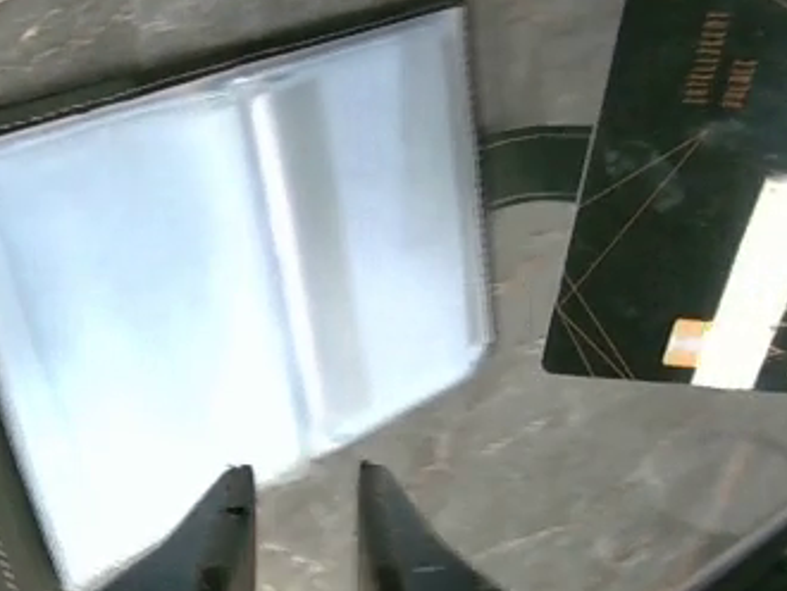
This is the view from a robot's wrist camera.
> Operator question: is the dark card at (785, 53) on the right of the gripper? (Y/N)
Y.
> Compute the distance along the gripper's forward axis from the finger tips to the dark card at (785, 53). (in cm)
Around 5 centimeters.
